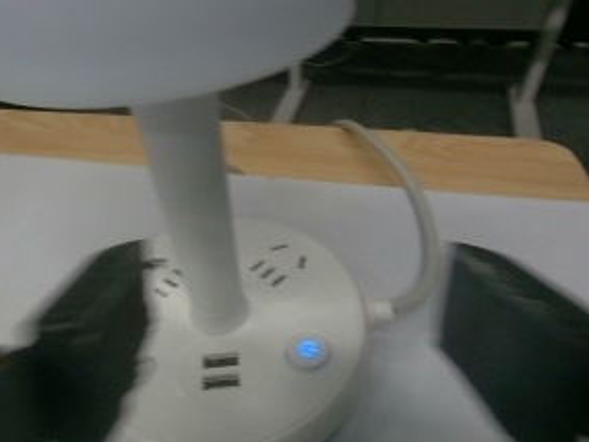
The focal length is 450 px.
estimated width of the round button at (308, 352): 1.5 centimeters
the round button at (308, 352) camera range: 16.8 centimeters
